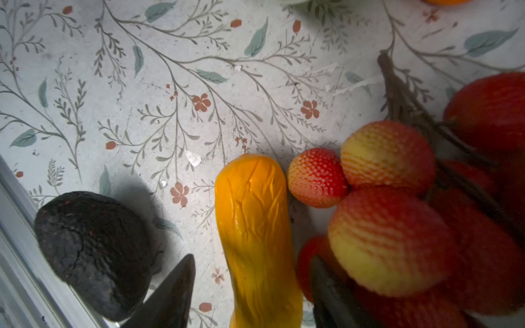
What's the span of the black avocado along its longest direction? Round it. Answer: I'd put the black avocado at 8 centimetres.
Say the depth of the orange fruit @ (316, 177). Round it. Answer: Depth: 10 centimetres.
